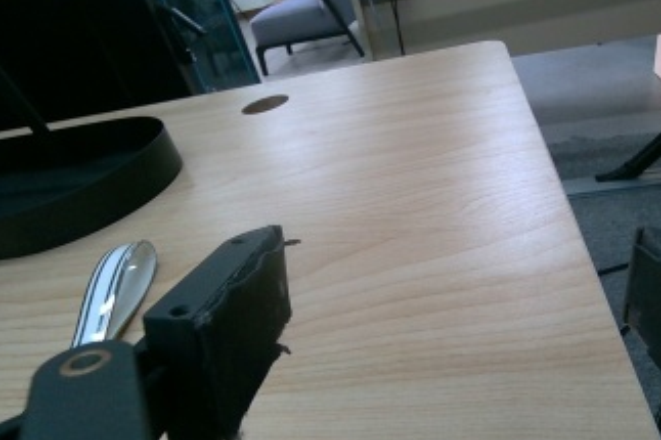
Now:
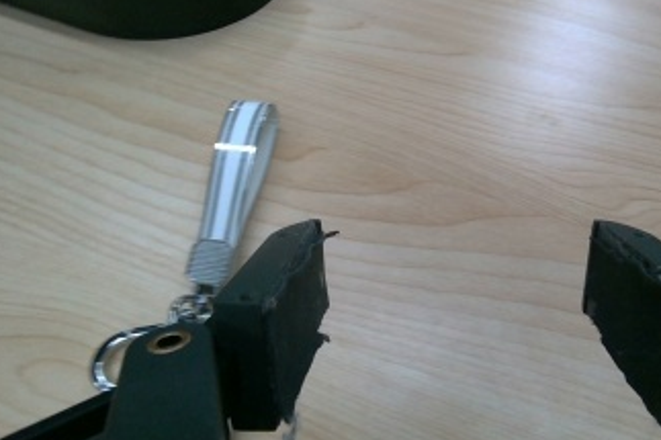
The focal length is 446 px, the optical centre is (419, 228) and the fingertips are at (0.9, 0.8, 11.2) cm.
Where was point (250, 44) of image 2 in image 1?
[142, 220]
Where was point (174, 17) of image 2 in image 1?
[76, 220]
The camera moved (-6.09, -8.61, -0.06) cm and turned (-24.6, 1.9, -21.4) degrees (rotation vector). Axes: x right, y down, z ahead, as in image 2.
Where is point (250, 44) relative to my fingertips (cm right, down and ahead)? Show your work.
In image 1: (142, 220)
Lens distortion: small
With the camera's turn undone = (142, 220) rotated by (24.6, -1.9, 21.4) degrees = (138, -116)
Disparity in y = -116 - 44 = -160 px
Pixels from centre = -116 - 228 = -344 px
Depth = (focal length * move down - pixels from centre * move ahead) / disparity = (446 * (-8.61) - (-344) * (-0.06)) / (-160) = (-3840.06 - 20.64) / (-160) = -3860.7 / (-160) = 24.1 cm
Right of the camera ~ -9.2 cm
Down from the camera ~ -10.1 cm
From the fingertips = (right, down, depth) - fingertips = (-9.2, -10.1, 24.1) - (0.9, 0.8, 11.2) = (-10.1, -10.9, 12.9) cm
If I closed now, would that point be between the fingertips? no
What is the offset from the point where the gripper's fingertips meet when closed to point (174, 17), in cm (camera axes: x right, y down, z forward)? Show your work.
In image 1: (76, 220)
Lens distortion: small
With the camera's turn undone = (76, 220) rotated by (24.6, -1.9, 21.4) degrees = (58, -150)
Disparity in y = -150 - 17 = -167 px
Pixels from centre = -150 - 228 = -378 px
Depth = (focal length * move down - pixels from centre * move ahead) / disparity = (446 * (-8.61) - (-378) * (-0.06)) / (-167) = (-3840.06 - 22.68) / (-167) = -3862.74 / (-167) = 23.1 cm
Right of the camera ~ -12.8 cm
Down from the camera ~ -11.1 cm
From the fingertips = (right, down, depth) - fingertips = (-12.8, -11.1, 23.1) - (0.9, 0.8, 11.2) = (-13.7, -11.9, 11.9) cm
If I closed now, would that point be between the fingertips? no
